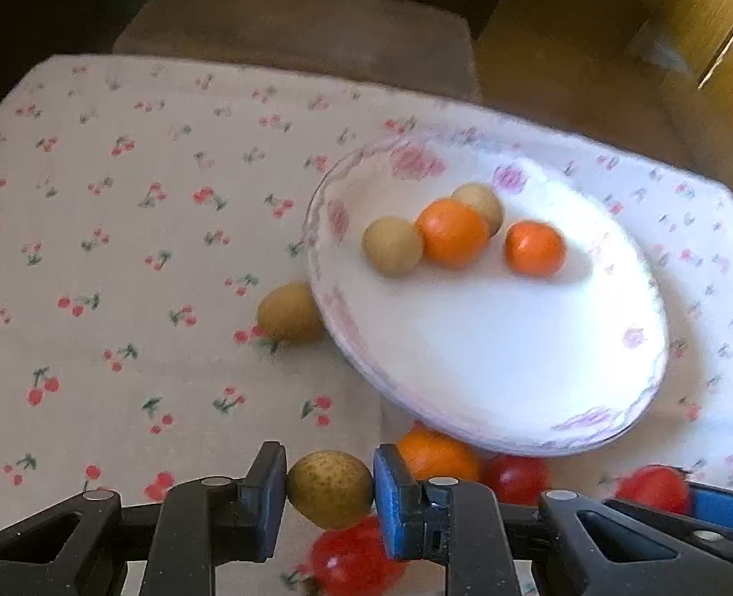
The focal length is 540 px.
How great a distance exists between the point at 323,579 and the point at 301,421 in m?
0.068

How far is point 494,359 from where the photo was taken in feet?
0.803

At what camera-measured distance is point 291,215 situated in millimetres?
277

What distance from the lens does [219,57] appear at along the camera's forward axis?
1.133 ft

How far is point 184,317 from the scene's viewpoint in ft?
0.737

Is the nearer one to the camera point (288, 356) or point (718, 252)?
point (288, 356)

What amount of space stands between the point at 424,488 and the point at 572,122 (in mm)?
912

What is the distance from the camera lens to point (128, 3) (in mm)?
627

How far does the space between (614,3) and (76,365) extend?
1.459m

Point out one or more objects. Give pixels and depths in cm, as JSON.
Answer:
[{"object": "brown fruit", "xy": [330, 488], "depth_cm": 13.4}]

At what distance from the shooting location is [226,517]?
9.8cm

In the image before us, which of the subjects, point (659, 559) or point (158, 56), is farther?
point (158, 56)

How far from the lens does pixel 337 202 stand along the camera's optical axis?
0.824ft

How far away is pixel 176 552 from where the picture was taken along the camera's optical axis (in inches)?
2.84

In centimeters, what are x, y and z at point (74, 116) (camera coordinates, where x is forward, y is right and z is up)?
(28.6, -17.6, 11.4)

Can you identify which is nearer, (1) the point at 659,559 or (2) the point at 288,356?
(1) the point at 659,559

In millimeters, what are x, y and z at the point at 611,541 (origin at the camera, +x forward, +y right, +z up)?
(80, 43, -41)

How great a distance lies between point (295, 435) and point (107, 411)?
75 mm
